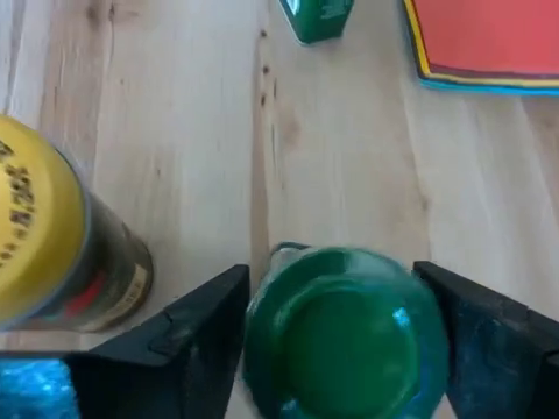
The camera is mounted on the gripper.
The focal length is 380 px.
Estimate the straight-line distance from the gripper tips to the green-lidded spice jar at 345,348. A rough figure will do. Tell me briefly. About 4 centimetres straight-line.
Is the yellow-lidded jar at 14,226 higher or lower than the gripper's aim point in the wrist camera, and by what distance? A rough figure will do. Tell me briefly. Target offset 3 centimetres up.
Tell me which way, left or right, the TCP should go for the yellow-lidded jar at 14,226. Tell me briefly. I'd say left.
